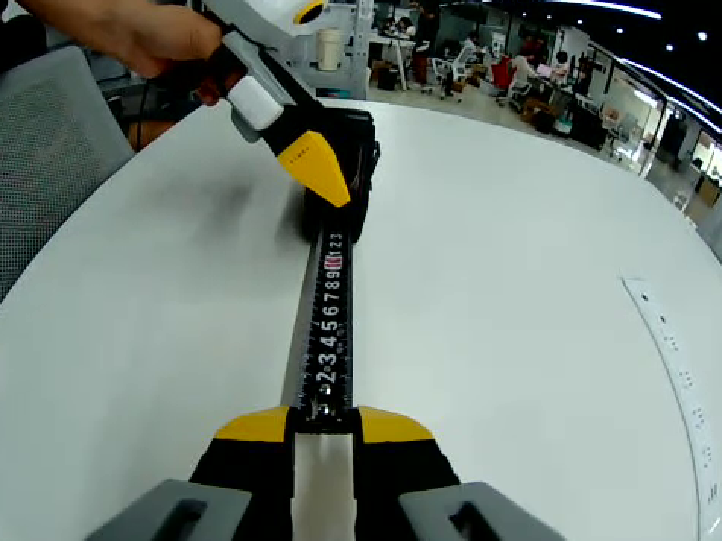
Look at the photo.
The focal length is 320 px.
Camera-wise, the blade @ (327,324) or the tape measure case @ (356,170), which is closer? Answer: the blade
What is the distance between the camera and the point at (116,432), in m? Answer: 0.112 m, roughly.
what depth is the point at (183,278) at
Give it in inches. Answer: Approximately 7.6 in.
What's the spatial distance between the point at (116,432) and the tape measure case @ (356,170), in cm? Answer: It comes to 21.5 cm.
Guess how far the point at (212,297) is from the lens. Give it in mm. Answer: 187 mm or so.
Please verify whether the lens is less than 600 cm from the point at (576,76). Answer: yep
